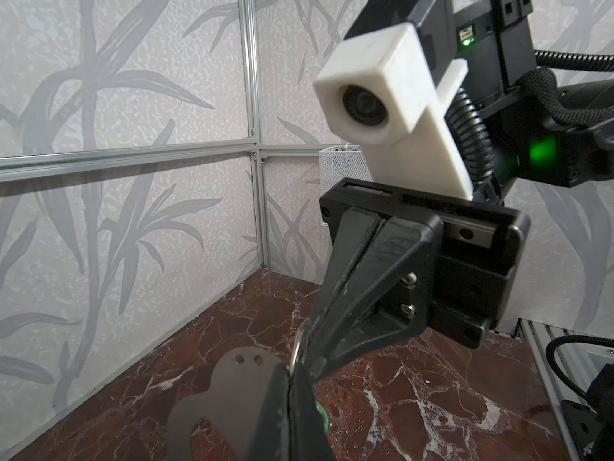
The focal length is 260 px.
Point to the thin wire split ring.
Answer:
(296,350)

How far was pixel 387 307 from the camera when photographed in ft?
0.48

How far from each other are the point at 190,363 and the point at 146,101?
513 mm

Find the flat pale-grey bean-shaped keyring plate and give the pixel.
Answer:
(227, 383)

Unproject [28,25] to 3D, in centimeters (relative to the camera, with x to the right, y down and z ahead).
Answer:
(-40.5, -27.8, 34.9)

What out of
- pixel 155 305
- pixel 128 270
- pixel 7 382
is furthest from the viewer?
pixel 155 305

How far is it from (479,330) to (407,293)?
0.04 meters

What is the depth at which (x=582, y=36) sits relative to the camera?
0.48 meters

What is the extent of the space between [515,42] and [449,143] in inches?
4.52

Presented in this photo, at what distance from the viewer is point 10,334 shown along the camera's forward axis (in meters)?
0.37

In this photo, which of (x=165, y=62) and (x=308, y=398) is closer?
(x=308, y=398)

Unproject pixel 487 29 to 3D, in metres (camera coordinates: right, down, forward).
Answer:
(0.106, -0.110, 0.159)

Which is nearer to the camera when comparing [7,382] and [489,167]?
[489,167]

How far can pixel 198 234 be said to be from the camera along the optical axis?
68.1cm

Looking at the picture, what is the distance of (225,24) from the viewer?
0.66 meters

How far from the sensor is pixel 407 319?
14.2cm

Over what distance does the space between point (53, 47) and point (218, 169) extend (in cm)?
38.1

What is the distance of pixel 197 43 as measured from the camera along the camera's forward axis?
0.60 m

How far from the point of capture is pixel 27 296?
0.38 m
